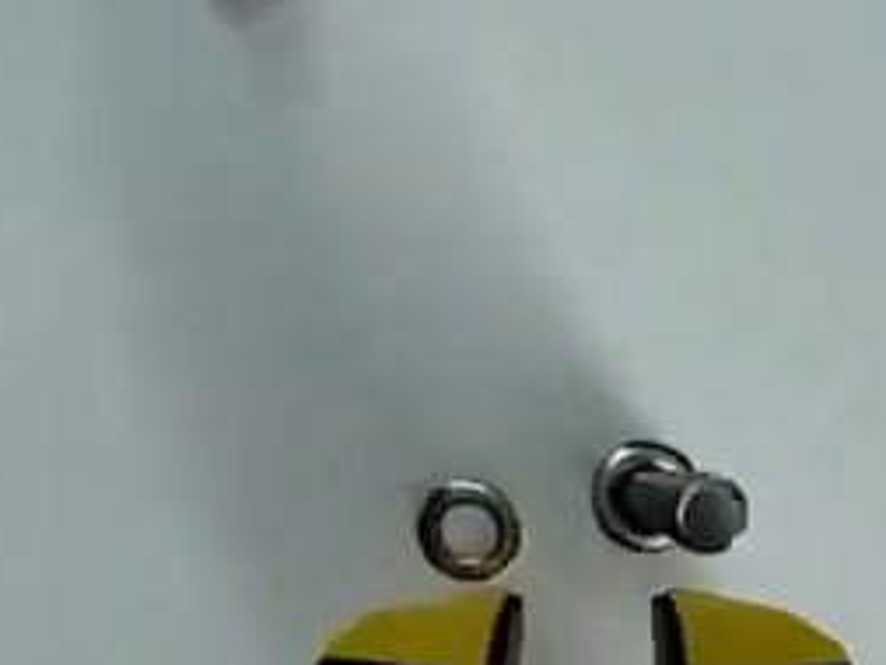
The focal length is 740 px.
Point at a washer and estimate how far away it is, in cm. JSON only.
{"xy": [471, 530], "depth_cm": 13.5}
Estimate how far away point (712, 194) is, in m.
0.154
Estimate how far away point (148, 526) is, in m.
0.133
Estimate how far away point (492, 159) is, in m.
0.155
